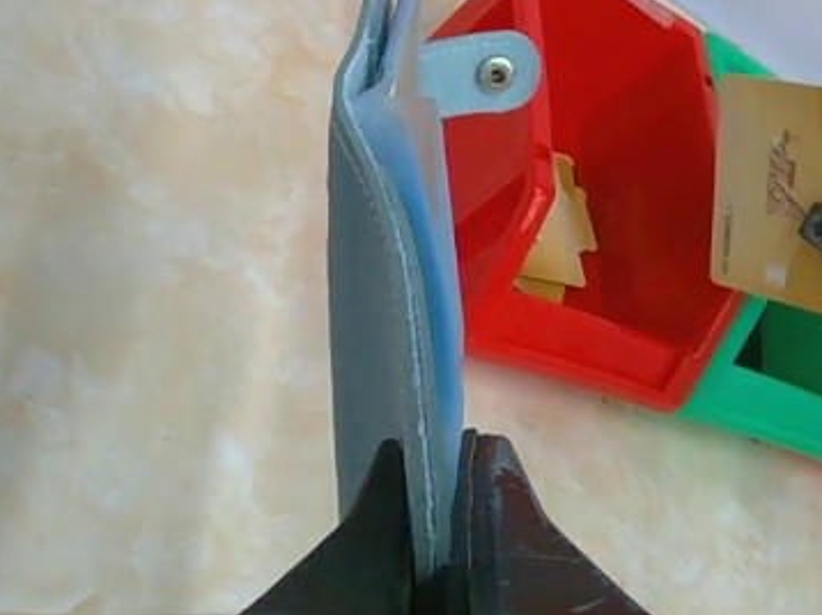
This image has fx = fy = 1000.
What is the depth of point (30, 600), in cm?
26.5
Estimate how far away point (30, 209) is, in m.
0.308
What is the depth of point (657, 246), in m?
0.450
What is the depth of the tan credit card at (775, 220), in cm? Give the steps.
Real size ≈ 8.0 cm
Edges: (765, 296), (795, 82)
Size in pixels = √((795 − 765)² + (296 − 82)²) = 216 px
Depth = focal length × real size / size in pixels = 1000 × 8.0 / 216 = 37.0 cm
